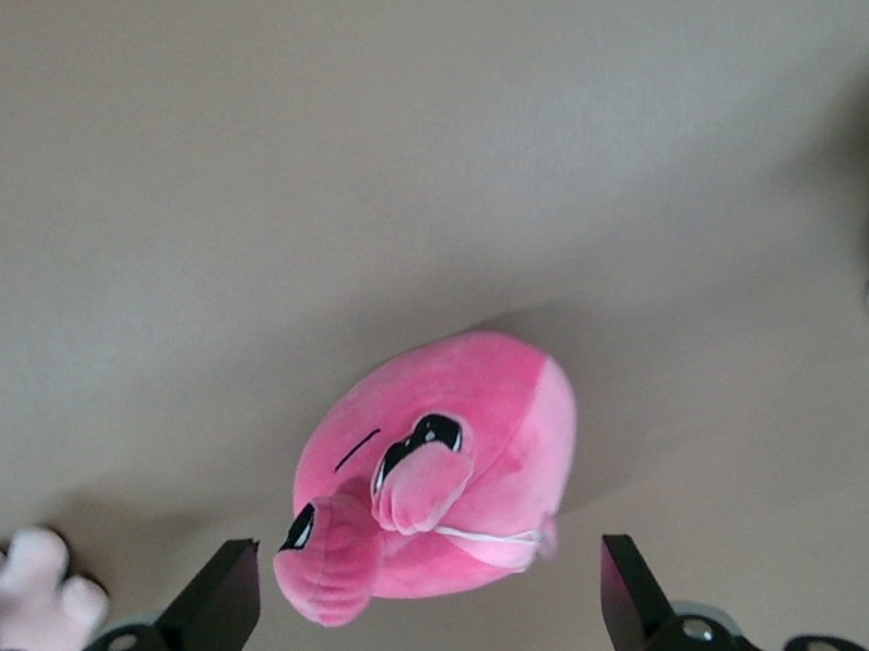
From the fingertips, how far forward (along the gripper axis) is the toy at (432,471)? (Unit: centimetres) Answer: Approx. 7.4 centimeters.
